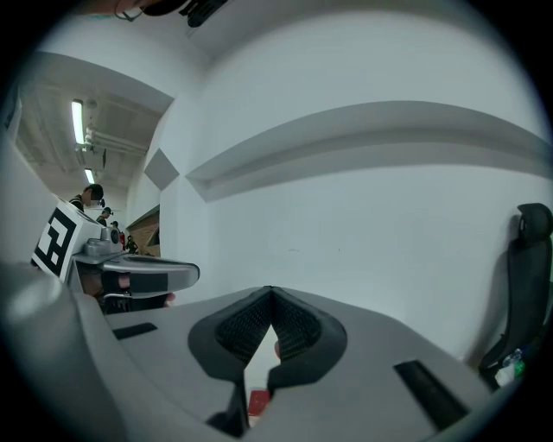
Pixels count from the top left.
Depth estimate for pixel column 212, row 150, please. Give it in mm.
Roughly 549 millimeters.
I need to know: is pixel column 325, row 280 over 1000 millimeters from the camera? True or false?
False.
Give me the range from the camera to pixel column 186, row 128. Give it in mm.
Roughly 663 millimeters.
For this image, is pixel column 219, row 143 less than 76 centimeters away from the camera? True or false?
True.
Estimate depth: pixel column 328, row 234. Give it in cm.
Roughly 44.9 centimeters.
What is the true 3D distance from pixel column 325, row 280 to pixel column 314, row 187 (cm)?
Roughly 35.1 centimeters.
